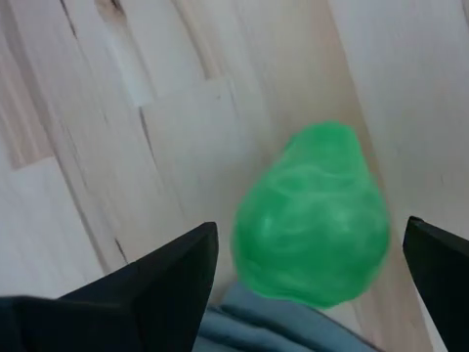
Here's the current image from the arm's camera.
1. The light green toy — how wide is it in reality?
4.8cm
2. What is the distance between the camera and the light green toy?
8.7cm
